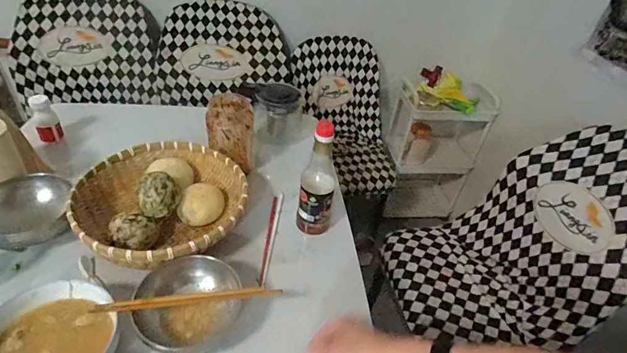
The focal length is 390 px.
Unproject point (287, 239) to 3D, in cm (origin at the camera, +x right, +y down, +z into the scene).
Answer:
(-5.2, 12.3, 77.0)

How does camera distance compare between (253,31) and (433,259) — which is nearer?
(433,259)

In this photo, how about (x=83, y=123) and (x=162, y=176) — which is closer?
(x=162, y=176)

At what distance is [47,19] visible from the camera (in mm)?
1292

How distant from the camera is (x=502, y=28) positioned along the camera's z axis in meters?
1.382

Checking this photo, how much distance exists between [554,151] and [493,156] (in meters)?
0.581

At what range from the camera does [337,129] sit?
1632 mm

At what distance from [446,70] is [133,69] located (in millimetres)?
1195

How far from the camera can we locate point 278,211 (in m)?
0.828

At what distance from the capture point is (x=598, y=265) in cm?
86.5

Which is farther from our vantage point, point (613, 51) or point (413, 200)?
point (413, 200)

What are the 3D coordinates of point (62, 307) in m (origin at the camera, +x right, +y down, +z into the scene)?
(-0.369, 0.192, 0.577)

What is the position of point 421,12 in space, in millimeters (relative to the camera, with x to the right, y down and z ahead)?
(421, -639, 1533)

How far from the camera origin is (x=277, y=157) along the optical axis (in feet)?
3.504

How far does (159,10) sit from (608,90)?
58.63 inches

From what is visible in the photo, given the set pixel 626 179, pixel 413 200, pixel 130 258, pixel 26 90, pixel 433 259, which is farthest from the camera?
pixel 413 200

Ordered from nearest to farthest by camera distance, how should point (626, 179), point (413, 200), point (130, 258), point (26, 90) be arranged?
1. point (130, 258)
2. point (626, 179)
3. point (26, 90)
4. point (413, 200)

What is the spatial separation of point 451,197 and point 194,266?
5.048 feet

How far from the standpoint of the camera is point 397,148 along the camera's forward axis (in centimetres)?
174.0

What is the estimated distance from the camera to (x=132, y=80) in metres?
1.361

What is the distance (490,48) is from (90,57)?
1.415 metres

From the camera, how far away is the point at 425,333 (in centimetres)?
96.8

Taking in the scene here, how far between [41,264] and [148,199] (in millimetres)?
211
